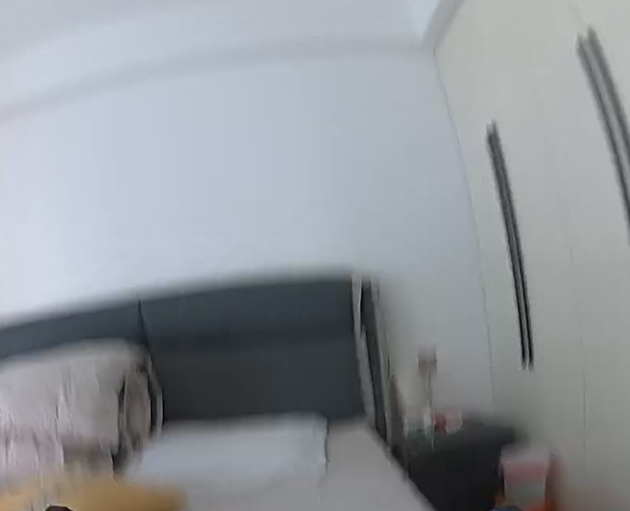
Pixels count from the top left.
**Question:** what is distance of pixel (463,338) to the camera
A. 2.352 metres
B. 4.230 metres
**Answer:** A.

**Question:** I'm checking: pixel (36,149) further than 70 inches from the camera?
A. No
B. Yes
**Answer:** B.

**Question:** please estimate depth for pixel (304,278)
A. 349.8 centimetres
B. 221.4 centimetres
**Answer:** B.

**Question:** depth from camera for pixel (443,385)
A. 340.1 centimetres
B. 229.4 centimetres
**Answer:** B.

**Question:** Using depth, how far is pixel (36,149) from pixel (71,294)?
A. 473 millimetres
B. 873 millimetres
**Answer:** B.

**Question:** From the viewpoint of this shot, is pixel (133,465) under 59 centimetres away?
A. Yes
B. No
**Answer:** B.

